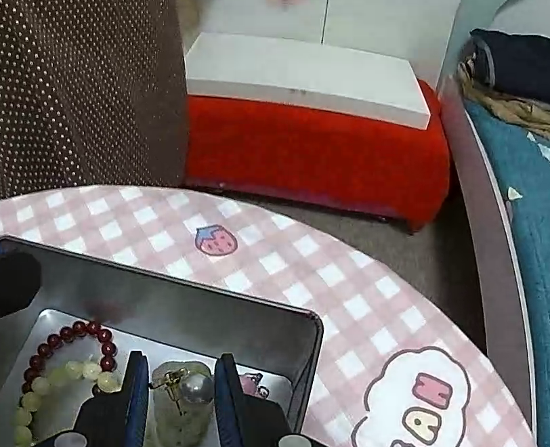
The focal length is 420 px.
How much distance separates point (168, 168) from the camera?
0.949 m

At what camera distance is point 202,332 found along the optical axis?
17.6 centimetres

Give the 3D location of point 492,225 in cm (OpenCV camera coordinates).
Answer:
(45.7, -0.5, 78.9)

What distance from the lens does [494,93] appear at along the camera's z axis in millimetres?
910

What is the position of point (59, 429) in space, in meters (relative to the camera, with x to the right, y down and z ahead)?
(-0.097, 0.096, 0.159)

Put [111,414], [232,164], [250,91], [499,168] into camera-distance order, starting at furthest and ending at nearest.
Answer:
[232,164]
[250,91]
[499,168]
[111,414]

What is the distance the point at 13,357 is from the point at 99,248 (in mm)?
85

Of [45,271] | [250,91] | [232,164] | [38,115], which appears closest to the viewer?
[45,271]

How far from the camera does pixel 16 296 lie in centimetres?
10.1

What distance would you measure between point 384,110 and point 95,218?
33.83 inches

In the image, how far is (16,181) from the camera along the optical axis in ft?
1.820

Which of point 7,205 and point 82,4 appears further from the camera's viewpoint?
point 82,4

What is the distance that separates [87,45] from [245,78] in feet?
1.559

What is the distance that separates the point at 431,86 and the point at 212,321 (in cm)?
126.5

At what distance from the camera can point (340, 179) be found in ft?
3.573

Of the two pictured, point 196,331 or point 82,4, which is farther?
point 82,4

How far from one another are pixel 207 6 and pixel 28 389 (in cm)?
118.6

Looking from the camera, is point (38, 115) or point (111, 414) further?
point (38, 115)

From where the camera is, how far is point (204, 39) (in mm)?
1126

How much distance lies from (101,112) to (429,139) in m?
0.753

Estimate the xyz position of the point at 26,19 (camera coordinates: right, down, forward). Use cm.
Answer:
(-29.1, -26.6, 41.0)

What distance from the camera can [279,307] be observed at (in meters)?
0.147

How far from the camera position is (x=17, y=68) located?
443 mm
